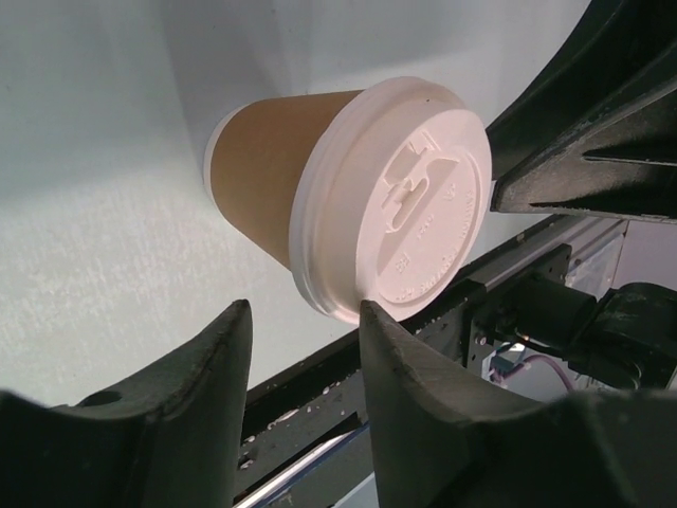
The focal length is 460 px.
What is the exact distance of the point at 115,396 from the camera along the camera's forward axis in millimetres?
71

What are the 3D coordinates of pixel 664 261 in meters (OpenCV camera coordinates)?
(0.460, 0.011, 0.667)

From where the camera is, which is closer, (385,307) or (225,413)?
(225,413)

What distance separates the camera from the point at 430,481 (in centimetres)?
6.2

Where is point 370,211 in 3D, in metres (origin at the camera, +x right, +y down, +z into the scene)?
(0.009, -0.012, 0.133)

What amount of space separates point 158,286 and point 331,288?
0.351ft

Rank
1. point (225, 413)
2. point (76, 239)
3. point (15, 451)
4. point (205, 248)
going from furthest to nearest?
point (205, 248), point (76, 239), point (225, 413), point (15, 451)

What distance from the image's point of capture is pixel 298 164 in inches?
5.89

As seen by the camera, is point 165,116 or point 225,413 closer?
point 225,413

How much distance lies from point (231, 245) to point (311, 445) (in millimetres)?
178

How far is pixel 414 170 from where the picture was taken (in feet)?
0.465

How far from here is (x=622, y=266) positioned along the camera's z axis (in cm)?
71.1

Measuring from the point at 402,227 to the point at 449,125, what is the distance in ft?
0.115

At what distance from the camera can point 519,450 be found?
1.64 inches

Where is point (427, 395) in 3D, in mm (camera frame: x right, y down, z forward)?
(14, 23, 73)

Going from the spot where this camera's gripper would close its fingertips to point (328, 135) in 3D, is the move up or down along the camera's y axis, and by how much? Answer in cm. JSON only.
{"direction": "up", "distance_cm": 5.3}

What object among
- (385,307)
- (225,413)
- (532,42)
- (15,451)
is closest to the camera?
(15,451)

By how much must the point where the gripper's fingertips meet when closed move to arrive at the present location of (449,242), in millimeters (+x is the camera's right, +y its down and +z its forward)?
(52, -22, 25)

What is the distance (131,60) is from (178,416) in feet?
0.526

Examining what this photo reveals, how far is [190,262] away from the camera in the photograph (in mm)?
219

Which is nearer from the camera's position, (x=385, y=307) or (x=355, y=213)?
(x=355, y=213)

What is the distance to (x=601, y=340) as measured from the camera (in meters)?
0.401

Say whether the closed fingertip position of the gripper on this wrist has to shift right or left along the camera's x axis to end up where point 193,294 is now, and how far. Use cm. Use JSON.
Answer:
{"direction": "left", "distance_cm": 6.2}

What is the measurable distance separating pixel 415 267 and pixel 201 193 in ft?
0.357

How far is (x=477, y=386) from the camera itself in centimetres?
8.0

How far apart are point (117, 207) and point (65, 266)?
0.032 metres

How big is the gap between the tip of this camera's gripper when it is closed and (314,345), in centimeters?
15.8
